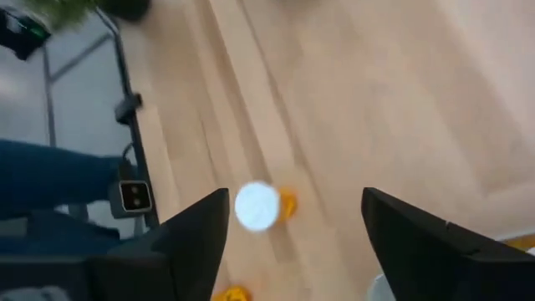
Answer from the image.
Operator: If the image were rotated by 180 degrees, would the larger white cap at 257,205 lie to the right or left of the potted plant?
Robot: left
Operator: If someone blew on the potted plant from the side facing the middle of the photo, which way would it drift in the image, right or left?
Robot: left
